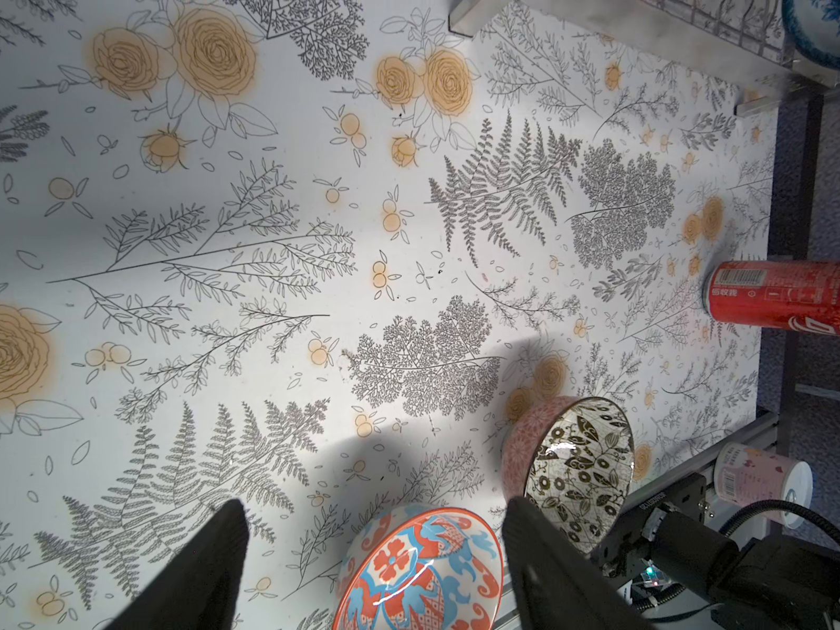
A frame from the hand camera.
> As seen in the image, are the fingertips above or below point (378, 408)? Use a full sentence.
In the image, the fingertips are below point (378, 408).
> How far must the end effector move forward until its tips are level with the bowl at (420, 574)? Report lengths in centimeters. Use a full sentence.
Along the tool axis, the bowl at (420, 574) sits beyond the tool tip by 9.0 cm.
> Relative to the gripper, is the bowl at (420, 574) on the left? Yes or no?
no
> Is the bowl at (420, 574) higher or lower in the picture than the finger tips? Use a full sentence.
In the picture, the bowl at (420, 574) appears lower than the finger tips.
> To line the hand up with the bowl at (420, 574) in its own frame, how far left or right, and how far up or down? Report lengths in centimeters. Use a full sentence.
In the end effector's frame, pointing the fingers straight at the bowl at (420, 574) calls for a shift of 3.7 cm right and 19.2 cm down.
